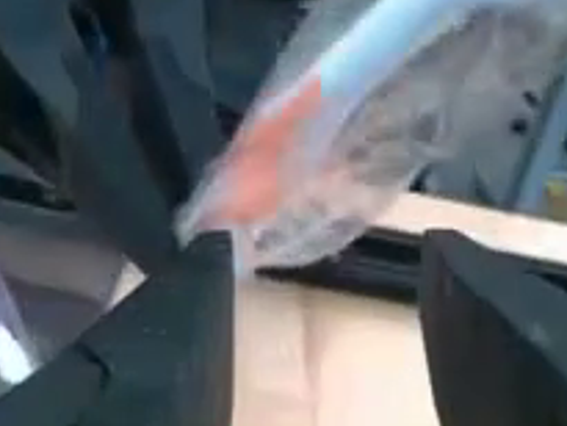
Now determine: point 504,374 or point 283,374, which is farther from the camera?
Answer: Point 283,374.
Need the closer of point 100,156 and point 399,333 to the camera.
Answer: Point 100,156.
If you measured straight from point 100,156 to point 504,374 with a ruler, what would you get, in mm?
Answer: 111 millimetres.
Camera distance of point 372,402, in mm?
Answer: 549 millimetres.
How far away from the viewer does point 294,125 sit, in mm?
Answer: 128 millimetres.
